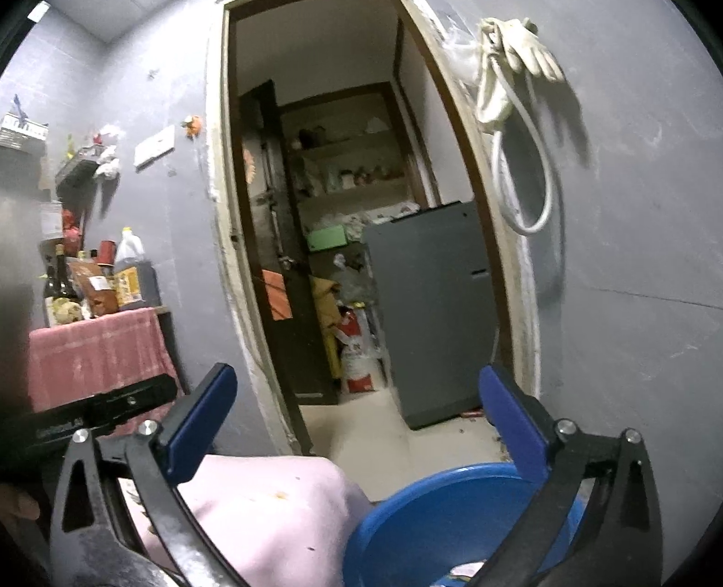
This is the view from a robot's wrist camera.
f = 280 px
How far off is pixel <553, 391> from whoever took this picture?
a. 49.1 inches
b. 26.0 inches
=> b
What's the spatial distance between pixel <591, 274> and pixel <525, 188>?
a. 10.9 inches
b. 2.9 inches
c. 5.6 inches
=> a
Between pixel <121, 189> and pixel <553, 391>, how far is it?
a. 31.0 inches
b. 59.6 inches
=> b
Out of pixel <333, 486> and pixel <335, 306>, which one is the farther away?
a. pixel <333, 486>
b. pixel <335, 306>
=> b
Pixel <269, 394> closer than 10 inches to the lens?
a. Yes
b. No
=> b
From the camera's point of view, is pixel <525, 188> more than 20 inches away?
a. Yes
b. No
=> a
